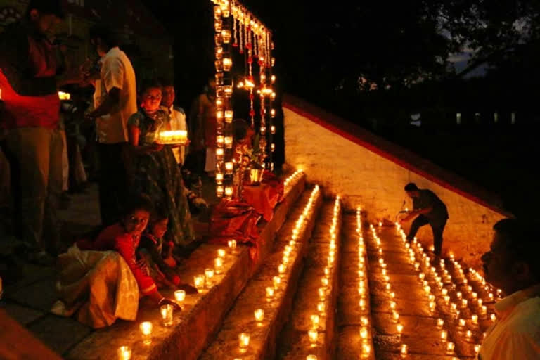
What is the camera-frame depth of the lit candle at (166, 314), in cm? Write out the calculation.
Edge pixels: (165, 304), (169, 325)
Physical size across the line of sight ~ 12.9 cm
Size in pixels = sqrt((169 - 165)**2 + (325 - 304)**2) = 21 px
Focal length ~ 510 px
Depth = focal length * physical size / size in pixels = 510 * 12.9 / 21 = 313.3 cm
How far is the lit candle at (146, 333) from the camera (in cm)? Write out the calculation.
Edge pixels: (146, 321), (146, 345)
Physical size across the line of sight ~ 13.3 cm
Size in pixels = 345 - 321 = 24 px
Depth = focal length * physical size / size in pixels = 510 * 13.3 / 24 = 282.6 cm
